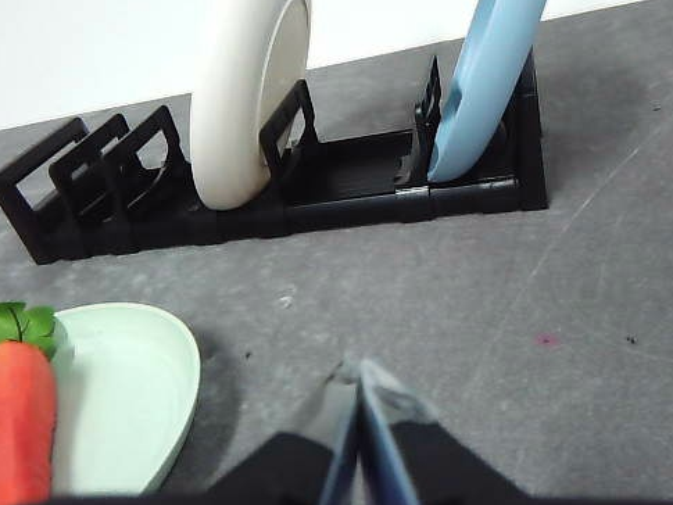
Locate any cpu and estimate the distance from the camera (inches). not in the image
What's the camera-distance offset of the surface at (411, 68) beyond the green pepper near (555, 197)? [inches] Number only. can't see any green pepper
